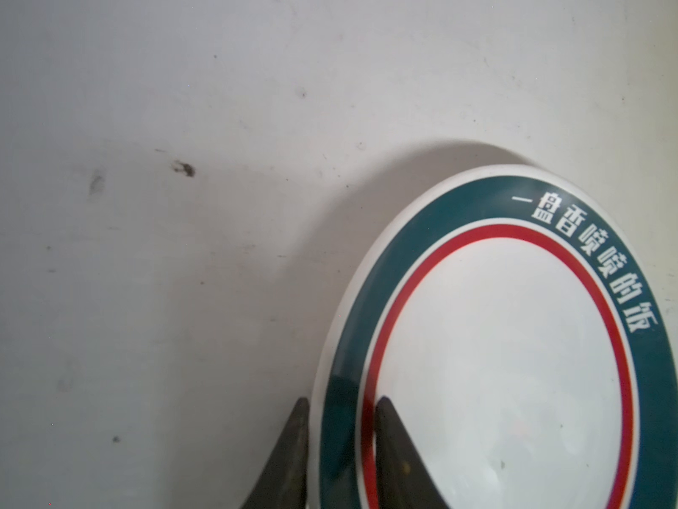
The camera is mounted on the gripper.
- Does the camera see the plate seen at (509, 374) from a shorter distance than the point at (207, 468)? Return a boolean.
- false
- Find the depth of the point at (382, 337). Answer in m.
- 0.100 metres
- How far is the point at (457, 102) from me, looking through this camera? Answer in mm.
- 129 millimetres
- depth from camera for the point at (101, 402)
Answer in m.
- 0.081 metres
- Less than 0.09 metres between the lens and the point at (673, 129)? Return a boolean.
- false
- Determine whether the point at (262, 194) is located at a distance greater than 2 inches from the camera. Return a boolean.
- true
